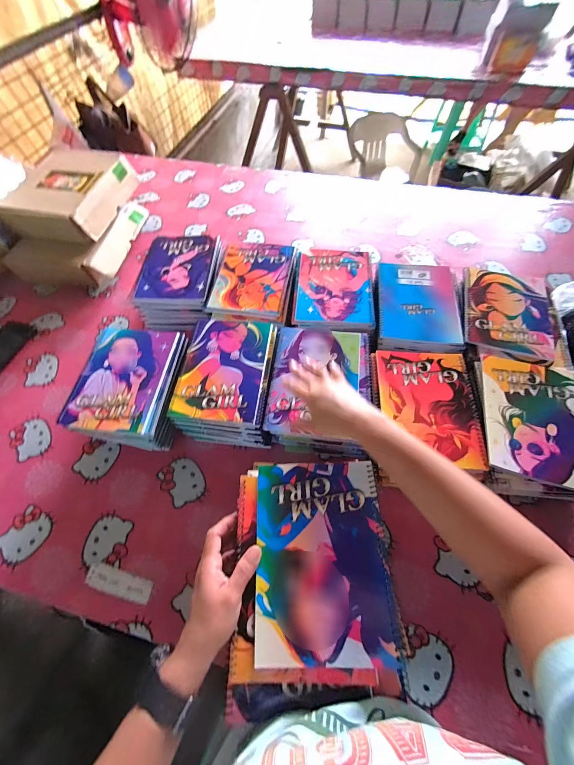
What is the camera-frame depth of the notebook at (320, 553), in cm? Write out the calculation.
Edges: (330, 462), (332, 668)
Real size across the line of sight ≈ 23.5 cm
Size in the image = √((332 − 330)² + (668 − 462)²) = 206 px
Focal length ≈ 290 px
Depth = focal length × real size ÷ size in the image = 290 × 23.5 ÷ 206 = 33.1 cm
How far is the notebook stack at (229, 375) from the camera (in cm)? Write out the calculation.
Edges: (223, 320), (223, 444)
Real size across the line of sight ≈ 23.8 cm
Size in the image = 444 − 320 = 124 px
Depth = focal length × real size ÷ size in the image = 290 × 23.8 ÷ 124 = 55.7 cm
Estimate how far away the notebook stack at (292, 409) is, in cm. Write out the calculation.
Edges: (317, 328), (318, 451)
Real size across the line of sight ≈ 22.2 cm
Size in the image = √((318 − 317)² + (451 − 328)²) = 123 px
Depth = focal length × real size ÷ size in the image = 290 × 22.2 ÷ 123 = 52.3 cm
